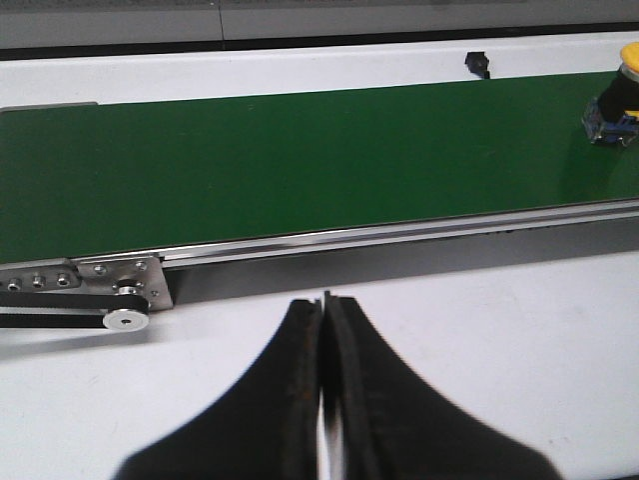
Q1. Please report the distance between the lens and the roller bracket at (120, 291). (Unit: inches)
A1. 12.6

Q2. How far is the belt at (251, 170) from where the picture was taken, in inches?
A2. 14.2

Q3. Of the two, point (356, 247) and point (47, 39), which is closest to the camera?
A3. point (356, 247)

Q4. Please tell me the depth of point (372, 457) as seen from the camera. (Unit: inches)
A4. 2.4

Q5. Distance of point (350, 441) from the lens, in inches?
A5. 2.7

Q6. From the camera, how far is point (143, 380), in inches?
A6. 13.0

